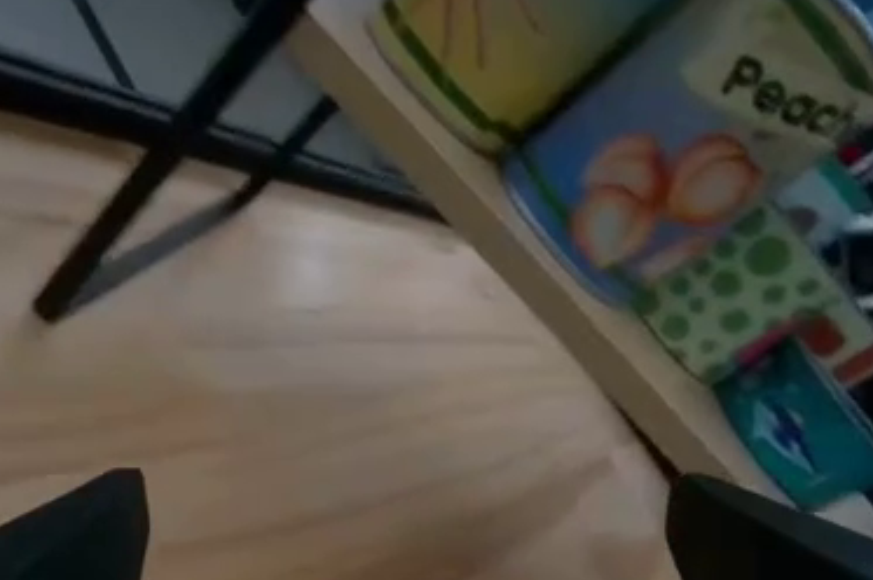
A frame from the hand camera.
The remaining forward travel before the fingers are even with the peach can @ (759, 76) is 12.7 centimeters.
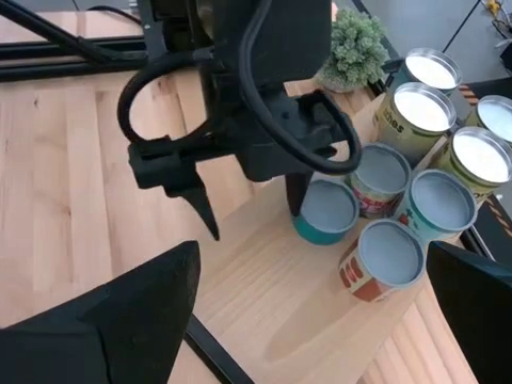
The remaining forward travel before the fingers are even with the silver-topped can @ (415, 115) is 25.9 centimeters.
